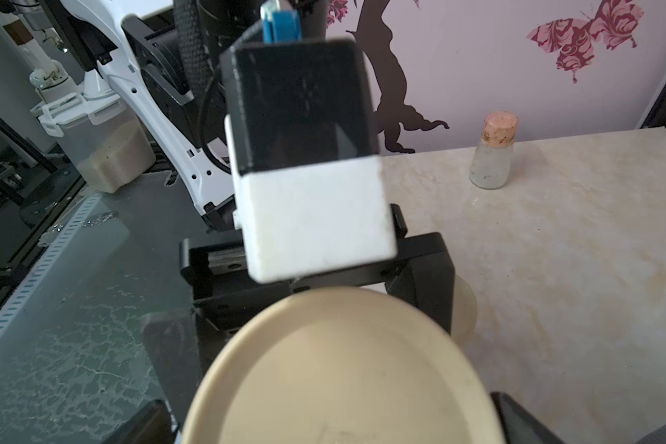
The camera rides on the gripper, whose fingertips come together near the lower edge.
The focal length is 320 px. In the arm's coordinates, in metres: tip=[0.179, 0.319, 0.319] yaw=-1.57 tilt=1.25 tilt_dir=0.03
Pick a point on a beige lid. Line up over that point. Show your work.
Beige lid: pixel (341, 429)
Going straight down, the gripper lands at: (330, 416)
Error right in the picture: about 0.004 m
Error up in the picture: about -0.007 m
Picture right, in the arm's axes = (cos(yaw), sin(yaw)) = (cos(-1.57), sin(-1.57)) = (0.001, -1.000)
Picture up, in the arm's axes = (-sin(yaw), cos(yaw)) = (1.000, 0.001)
Move = error right * picture right + error up * picture up = 0.004 * (0.001, -1.000) + (-0.007) * (1.000, 0.001) = (-0.007, -0.004) m
Target = tip + move = (0.179, 0.319) + (-0.007, -0.004) = (0.172, 0.315) m
Length of the move = sqrt((-0.007)^2 + (-0.004)^2) = 0.008 m
Lined up to begin with (within 0.02 m)? 0.008 < 0.02, so yes
